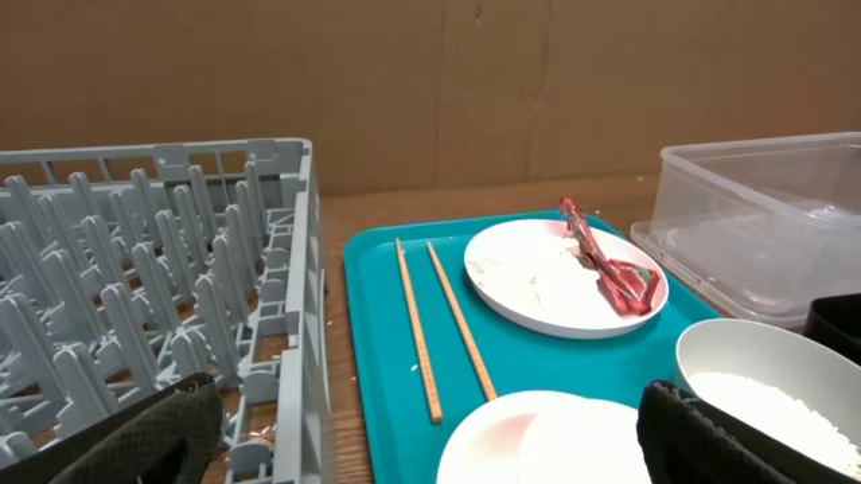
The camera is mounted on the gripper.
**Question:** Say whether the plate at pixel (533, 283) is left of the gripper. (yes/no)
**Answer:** no

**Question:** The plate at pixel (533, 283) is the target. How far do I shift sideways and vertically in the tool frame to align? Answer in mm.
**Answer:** right by 96 mm, down by 144 mm

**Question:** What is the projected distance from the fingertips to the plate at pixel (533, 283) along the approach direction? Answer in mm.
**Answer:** 285 mm

